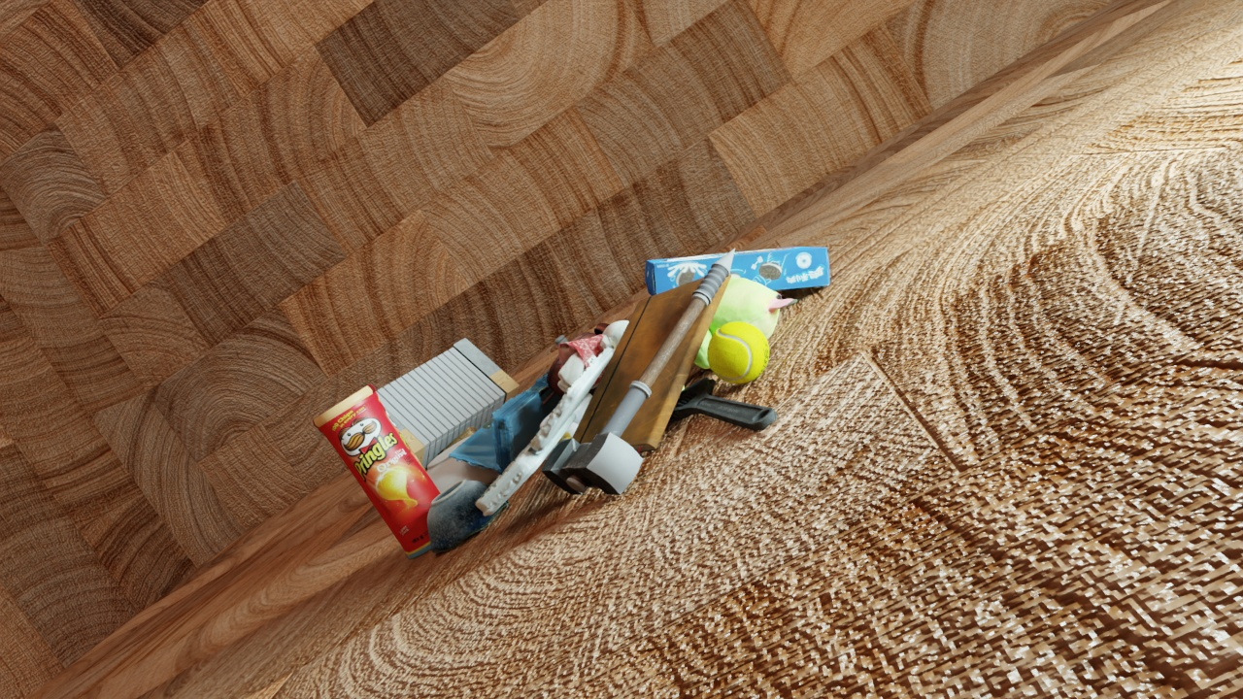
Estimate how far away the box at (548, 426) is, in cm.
100.4
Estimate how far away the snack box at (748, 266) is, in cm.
127.1
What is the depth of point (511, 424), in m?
1.29
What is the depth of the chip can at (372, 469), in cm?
113.4
